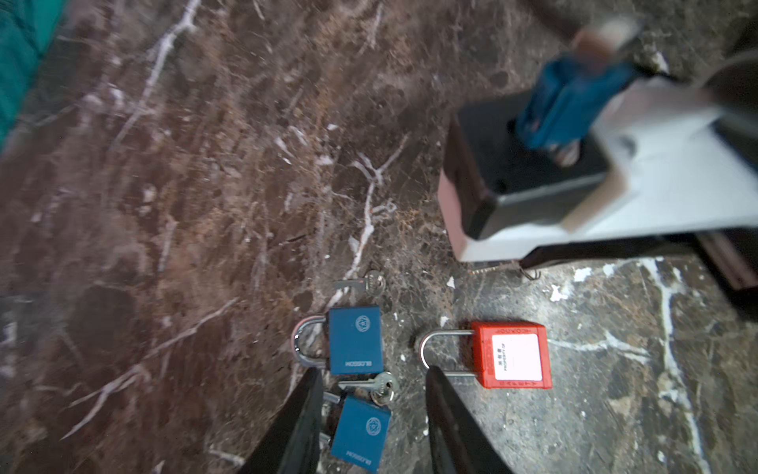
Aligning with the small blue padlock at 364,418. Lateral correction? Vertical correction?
0.3 centimeters to the left; 10.9 centimeters down

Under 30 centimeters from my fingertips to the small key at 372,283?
yes

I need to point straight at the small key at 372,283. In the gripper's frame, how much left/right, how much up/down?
0.3 centimeters to the right; 4.5 centimeters down

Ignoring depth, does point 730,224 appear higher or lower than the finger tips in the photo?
higher

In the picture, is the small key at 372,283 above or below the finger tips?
above

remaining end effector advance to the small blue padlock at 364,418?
5.0 centimeters

